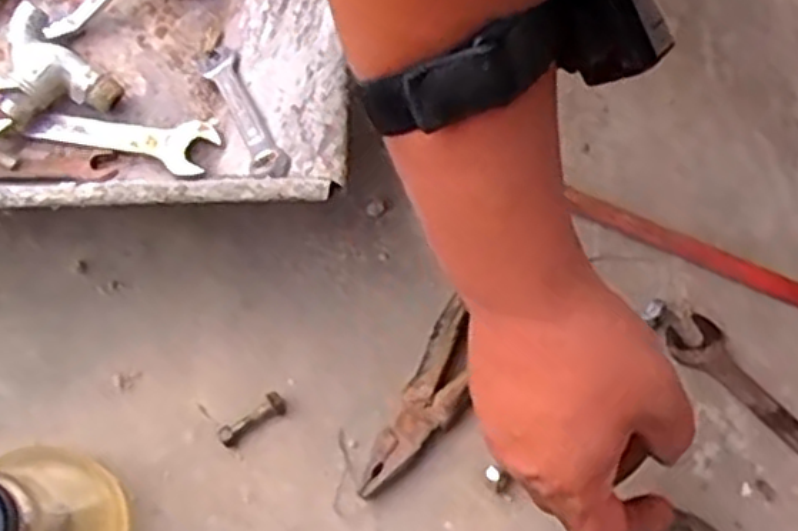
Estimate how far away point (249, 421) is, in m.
0.472
